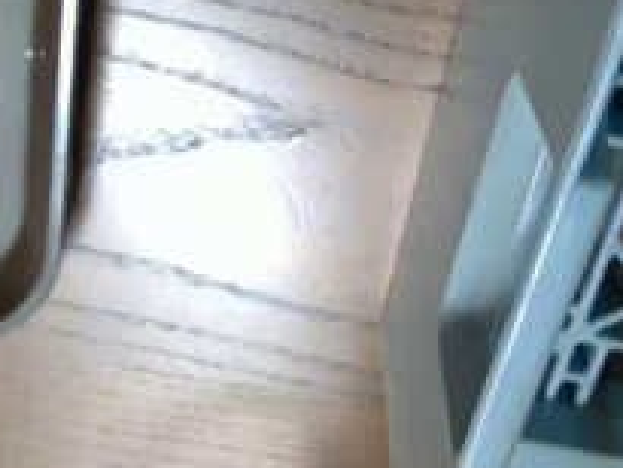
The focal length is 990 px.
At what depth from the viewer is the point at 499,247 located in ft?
0.63

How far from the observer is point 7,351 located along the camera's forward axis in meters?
0.32

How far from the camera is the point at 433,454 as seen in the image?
0.682 feet

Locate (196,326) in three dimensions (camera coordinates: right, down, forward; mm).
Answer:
(-35, 28, 306)

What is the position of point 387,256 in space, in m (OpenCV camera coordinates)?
(0.021, 0.006, 0.285)

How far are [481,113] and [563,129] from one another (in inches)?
2.15

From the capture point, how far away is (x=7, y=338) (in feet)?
1.03

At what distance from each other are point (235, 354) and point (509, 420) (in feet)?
0.47

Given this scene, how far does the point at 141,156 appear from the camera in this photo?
272 mm

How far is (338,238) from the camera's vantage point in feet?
0.93

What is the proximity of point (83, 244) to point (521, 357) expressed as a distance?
6.26 inches

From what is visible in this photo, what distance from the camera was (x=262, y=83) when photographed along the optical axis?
0.26 m

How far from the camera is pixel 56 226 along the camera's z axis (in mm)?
274

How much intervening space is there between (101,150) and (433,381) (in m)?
0.11

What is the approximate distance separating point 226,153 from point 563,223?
5.24 inches

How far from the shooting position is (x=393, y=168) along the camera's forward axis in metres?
0.27

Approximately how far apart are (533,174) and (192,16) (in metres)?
0.11

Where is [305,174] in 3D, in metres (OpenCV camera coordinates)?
(-0.002, -0.017, 0.272)
